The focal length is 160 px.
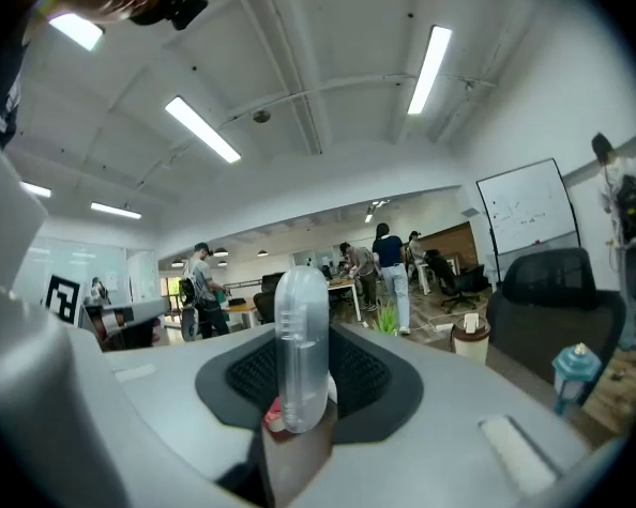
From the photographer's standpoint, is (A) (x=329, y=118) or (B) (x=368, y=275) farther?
(B) (x=368, y=275)

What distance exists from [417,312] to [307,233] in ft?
12.185

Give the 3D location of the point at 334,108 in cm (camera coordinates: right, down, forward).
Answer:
(26.9, -224.9, 196.4)

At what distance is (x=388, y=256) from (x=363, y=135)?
2.367 meters

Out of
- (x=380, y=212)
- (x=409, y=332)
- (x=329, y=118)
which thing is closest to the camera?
(x=409, y=332)

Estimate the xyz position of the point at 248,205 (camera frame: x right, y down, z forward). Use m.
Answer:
(-1.436, -0.997, 3.115)

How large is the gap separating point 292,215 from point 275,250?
2.406 meters

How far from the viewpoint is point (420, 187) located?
2.534 metres

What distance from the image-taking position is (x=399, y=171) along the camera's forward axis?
2606 mm

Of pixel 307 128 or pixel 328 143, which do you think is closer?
pixel 307 128

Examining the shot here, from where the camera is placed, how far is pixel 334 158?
283.3cm

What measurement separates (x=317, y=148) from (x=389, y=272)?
256.3cm

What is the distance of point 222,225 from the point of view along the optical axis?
10.546 feet

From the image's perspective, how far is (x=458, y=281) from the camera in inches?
75.08

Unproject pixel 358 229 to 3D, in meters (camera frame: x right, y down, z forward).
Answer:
(1.238, -0.755, 4.857)

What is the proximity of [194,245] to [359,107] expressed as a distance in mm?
4457

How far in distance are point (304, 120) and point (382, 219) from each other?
3586mm

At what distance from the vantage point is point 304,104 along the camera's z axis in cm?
176.0

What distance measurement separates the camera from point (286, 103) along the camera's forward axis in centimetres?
177.5

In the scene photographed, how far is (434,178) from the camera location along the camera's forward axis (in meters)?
2.479

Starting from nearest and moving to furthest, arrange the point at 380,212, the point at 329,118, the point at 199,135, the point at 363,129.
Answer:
the point at 199,135
the point at 329,118
the point at 363,129
the point at 380,212

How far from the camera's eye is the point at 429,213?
3.863 metres

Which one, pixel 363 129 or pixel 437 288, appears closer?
pixel 363 129
